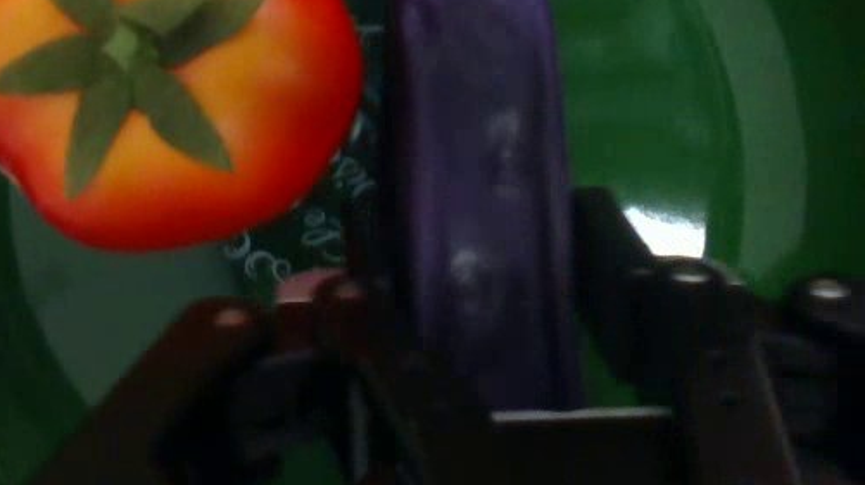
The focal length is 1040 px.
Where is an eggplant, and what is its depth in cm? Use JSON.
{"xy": [470, 61], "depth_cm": 17.4}
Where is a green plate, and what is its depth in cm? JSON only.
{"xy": [734, 44], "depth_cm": 21.2}
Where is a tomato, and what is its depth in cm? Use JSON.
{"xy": [147, 68], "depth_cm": 16.8}
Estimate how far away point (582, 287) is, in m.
0.17
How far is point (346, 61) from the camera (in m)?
0.18
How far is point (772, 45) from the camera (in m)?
0.21
